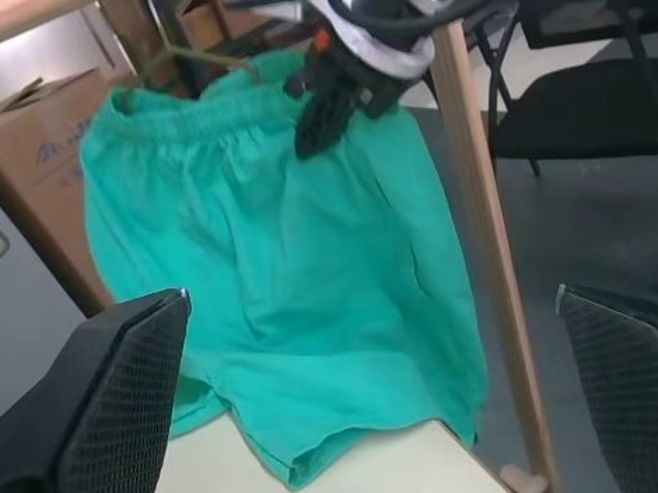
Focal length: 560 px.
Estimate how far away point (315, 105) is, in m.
0.345
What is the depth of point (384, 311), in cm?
42.4
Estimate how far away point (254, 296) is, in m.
0.423
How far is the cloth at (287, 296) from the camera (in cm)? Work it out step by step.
Real size ≈ 27.1 cm
Edges: (231, 75), (330, 463)
Apparent size = √((330 - 231)² + (463 - 75)²) = 400 px
Depth = focal length × real size / apparent size = 560 × 27.1 / 400 = 37.9 cm
